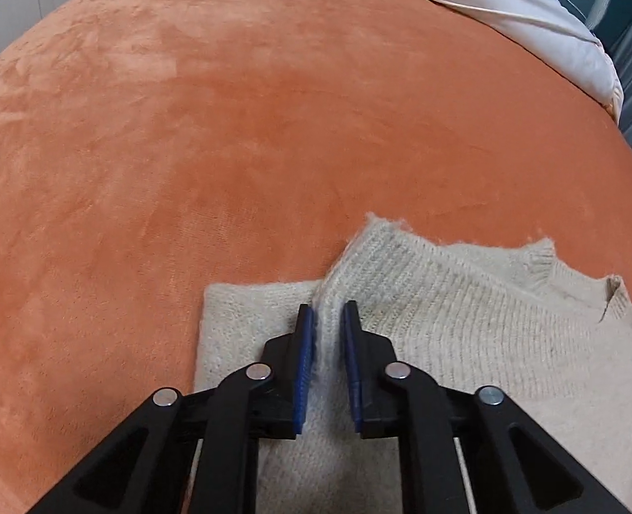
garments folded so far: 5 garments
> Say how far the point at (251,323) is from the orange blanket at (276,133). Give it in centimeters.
approx. 11.7 centimeters
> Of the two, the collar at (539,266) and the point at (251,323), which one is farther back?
the collar
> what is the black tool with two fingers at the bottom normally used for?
gripping and picking things up
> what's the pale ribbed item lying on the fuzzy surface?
a knitted sweater
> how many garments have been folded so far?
5 garments
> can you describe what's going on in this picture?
a black gripper with blue-edged fingers is pinching a fold of a cream knitted sweater. the sweater is lying on a soft, plush orange surface. some white fabric is partly visible in the top right corner.
